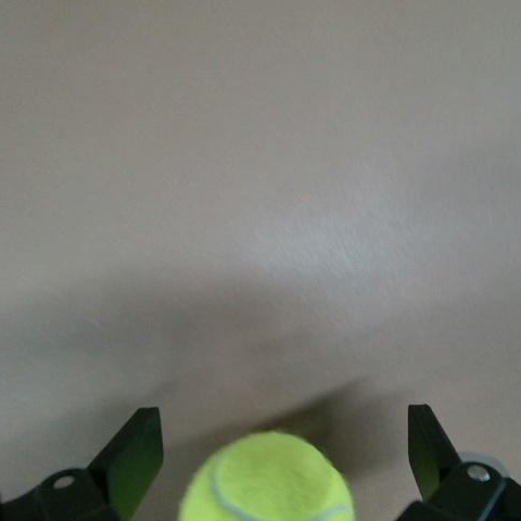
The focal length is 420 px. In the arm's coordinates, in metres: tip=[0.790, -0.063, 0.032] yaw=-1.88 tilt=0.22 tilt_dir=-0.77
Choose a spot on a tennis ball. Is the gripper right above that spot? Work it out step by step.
Tennis ball: at (270, 477)
Where the gripper would land: (281, 393)
Offset right in the picture ~ -0.006 m
Offset up in the picture ~ -0.021 m
Picture right, in the arm's axes = (cos(yaw), sin(yaw)) = (cos(-1.88), sin(-1.88)) = (-0.304, -0.953)
Picture up, in the arm's axes = (-sin(yaw), cos(yaw)) = (0.953, -0.304)
Move = offset right * picture right + offset up * picture up = -0.006 * (-0.304, -0.953) + (-0.021) * (0.953, -0.304) = (-0.018, 0.012) m
Goal = tip + move = (0.790, -0.063) + (-0.018, 0.012) = (0.772, -0.051) m
Length of the move = sqrt((-0.018)**2 + 0.012**2) = 0.022 m
Lined up (within 0.02 m)? 0.022 >= 0.02, so no
